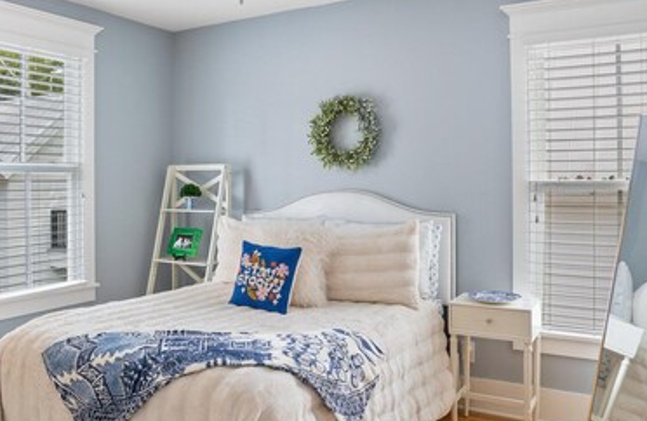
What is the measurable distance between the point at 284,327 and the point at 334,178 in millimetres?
1631

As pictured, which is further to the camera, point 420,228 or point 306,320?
point 420,228

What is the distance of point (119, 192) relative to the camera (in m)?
4.42

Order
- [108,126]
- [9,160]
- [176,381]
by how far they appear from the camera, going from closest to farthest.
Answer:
[176,381]
[9,160]
[108,126]

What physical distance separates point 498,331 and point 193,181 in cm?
255

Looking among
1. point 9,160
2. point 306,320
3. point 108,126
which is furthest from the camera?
point 108,126

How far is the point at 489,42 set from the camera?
3.78m

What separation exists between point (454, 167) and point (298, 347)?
1.93m

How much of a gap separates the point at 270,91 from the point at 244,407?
298cm

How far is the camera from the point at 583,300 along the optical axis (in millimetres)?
3573

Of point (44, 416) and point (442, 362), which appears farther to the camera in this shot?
point (442, 362)

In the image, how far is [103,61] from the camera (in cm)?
427

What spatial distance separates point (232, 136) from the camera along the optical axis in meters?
4.67

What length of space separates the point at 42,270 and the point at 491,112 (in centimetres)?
299

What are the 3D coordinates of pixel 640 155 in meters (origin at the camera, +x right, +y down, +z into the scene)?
(1.47, -0.26, 3.05)

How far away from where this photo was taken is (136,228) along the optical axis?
4.59m

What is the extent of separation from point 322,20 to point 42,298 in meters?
2.65

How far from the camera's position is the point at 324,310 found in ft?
10.5

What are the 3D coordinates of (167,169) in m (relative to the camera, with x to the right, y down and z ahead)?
(-1.25, -0.33, 4.79)

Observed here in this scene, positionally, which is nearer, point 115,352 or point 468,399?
point 115,352

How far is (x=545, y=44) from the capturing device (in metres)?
3.63

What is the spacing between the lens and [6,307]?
3573 mm

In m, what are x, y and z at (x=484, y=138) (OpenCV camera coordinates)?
(0.95, -0.43, 3.79)
